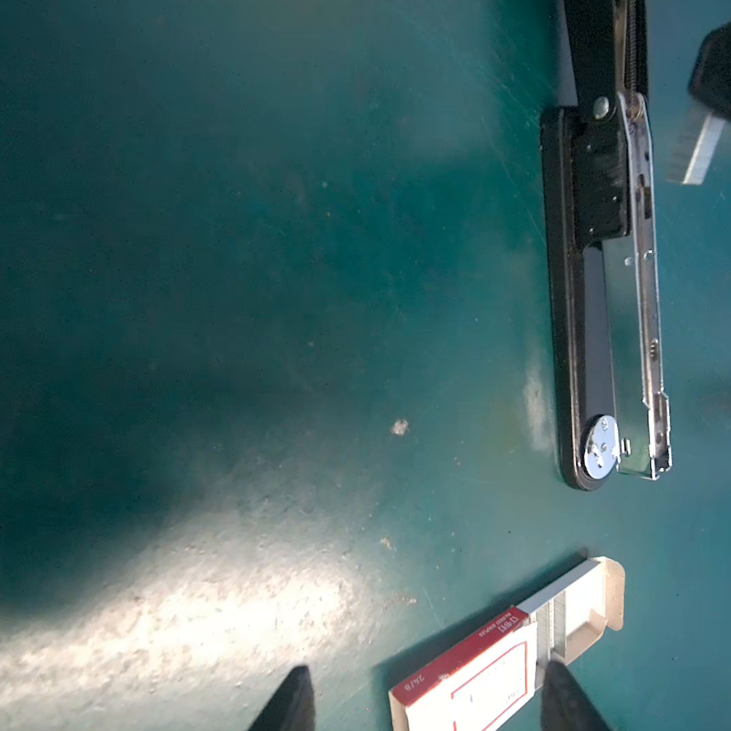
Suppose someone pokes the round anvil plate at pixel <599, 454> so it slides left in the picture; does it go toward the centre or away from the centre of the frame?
toward the centre
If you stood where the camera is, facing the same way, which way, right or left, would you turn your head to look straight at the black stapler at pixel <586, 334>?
right
